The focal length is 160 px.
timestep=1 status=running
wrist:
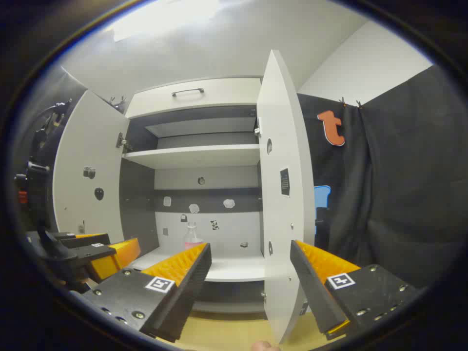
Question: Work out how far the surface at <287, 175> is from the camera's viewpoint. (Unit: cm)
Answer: 21.1 cm

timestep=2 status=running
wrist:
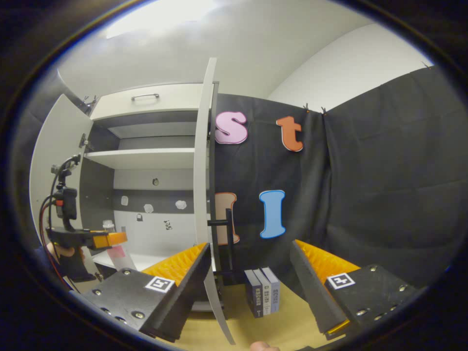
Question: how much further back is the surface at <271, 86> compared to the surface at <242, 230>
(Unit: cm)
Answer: 94.5 cm

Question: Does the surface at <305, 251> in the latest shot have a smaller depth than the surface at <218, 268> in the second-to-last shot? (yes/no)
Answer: yes

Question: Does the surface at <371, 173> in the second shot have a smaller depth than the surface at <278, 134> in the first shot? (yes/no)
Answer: no

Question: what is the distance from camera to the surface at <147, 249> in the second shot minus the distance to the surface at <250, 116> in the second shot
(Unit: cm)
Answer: -25.4 cm

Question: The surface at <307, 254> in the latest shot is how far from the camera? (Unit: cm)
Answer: 10.9 cm

